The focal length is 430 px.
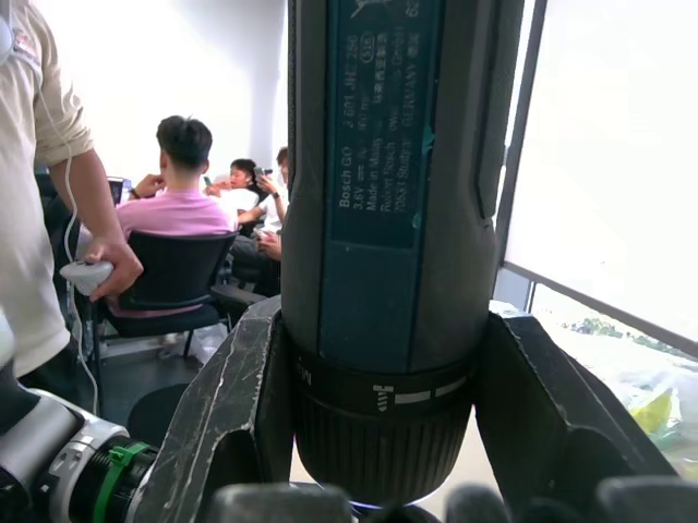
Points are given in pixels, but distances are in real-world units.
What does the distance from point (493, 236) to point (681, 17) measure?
3.371ft

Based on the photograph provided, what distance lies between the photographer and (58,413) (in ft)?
0.904

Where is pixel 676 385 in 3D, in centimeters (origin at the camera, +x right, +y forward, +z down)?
(42.5, 55.1, 16.9)

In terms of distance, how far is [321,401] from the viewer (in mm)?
77

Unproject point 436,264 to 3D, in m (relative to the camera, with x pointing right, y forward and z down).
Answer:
(0.013, 0.065, 0.001)

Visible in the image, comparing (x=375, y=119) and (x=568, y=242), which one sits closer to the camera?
(x=375, y=119)

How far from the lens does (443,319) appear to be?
69 mm

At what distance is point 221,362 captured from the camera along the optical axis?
6.8 centimetres

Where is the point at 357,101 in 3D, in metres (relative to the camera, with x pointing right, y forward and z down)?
(0.001, 0.060, -0.022)

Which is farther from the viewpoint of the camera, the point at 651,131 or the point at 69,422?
the point at 651,131

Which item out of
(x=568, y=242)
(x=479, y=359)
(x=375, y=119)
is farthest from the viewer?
(x=568, y=242)

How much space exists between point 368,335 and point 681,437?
56.2 centimetres

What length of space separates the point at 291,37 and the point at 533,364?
0.202 feet

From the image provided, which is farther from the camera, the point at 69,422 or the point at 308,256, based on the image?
the point at 69,422

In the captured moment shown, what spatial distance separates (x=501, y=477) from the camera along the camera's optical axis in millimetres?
74

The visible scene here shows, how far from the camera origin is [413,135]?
60 mm

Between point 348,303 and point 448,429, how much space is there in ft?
0.112

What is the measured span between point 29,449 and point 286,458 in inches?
10.55

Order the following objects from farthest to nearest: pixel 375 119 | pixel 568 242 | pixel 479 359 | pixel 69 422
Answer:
pixel 568 242, pixel 69 422, pixel 479 359, pixel 375 119

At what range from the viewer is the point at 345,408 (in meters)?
0.075

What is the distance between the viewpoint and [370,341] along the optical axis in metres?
0.070

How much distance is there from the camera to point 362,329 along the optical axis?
0.228ft
